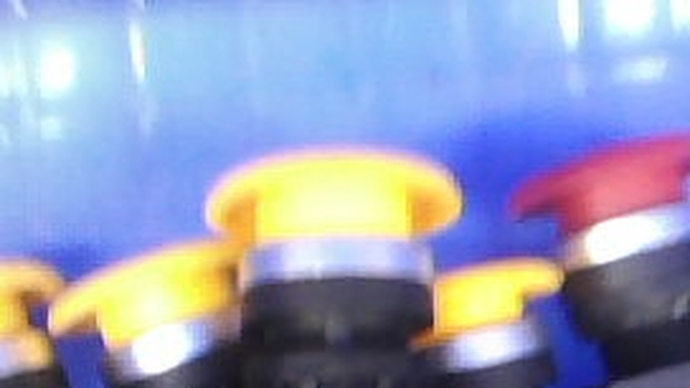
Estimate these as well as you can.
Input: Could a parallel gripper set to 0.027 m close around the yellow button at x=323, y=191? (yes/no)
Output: Yes.
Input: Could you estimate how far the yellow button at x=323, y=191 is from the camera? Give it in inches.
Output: Around 7.0 in.
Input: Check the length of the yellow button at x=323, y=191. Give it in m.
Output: Around 0.037 m.
